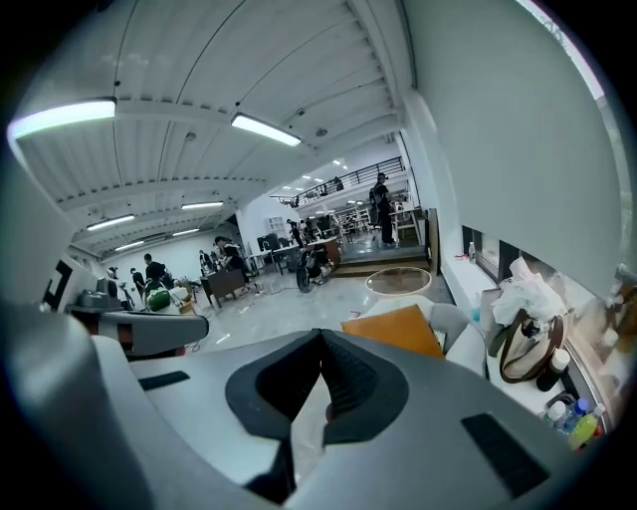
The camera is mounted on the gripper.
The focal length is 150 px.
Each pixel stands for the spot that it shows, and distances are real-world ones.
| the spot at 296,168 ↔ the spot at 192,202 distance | 320 centimetres. |
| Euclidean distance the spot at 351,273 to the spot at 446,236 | 179 centimetres. |
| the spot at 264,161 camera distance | 296 centimetres. |
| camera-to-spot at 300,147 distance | 267 centimetres. |
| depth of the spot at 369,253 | 333 centimetres. |
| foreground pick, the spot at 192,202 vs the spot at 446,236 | The spot at 446,236. |
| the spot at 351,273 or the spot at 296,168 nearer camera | The spot at 351,273. |
